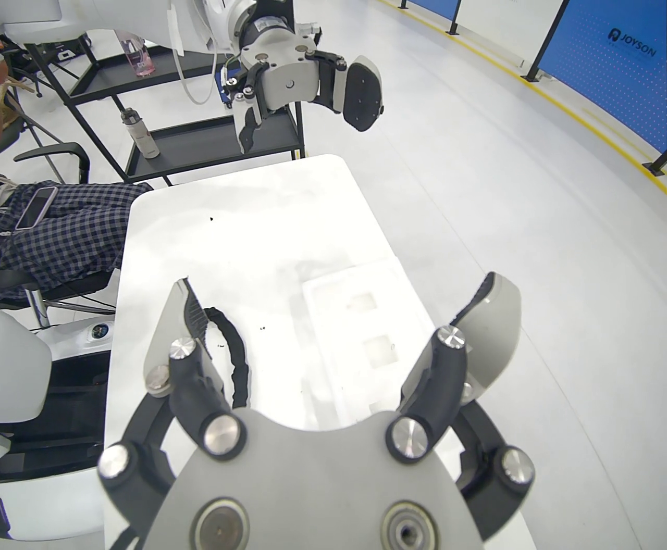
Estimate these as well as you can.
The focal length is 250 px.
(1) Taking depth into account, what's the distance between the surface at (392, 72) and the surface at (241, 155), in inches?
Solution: Just about 77.1 in.
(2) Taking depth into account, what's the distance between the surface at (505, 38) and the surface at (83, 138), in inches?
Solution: Just about 153.9 in.
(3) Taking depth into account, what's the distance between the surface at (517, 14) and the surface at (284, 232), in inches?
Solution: Just about 127.4 in.
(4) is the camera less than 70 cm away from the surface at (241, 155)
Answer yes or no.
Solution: No
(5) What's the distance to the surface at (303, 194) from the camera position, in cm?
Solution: It's 65.4 cm away.
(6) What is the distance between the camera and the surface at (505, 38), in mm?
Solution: About 2217 mm from the camera.
